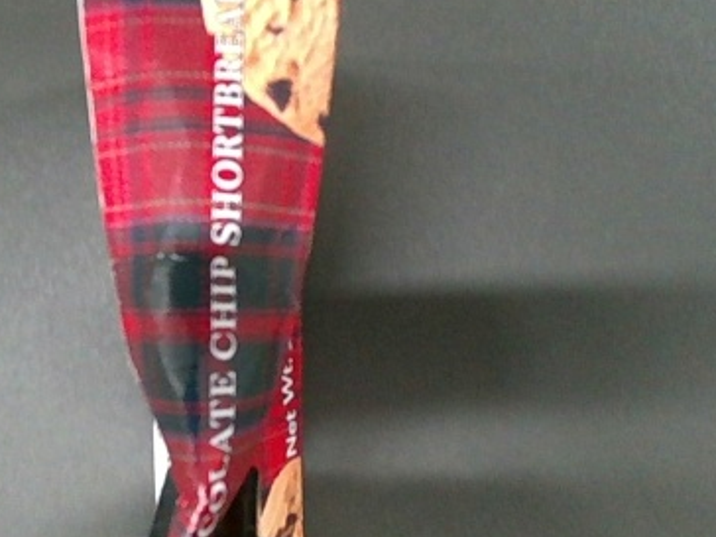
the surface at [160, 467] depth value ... 19.7 cm
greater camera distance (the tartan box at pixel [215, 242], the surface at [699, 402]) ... the surface at [699, 402]
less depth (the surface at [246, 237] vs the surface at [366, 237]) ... the surface at [246, 237]
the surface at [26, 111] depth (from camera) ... 19.6 cm
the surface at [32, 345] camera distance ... 19.6 cm
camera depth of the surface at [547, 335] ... 20.9 cm
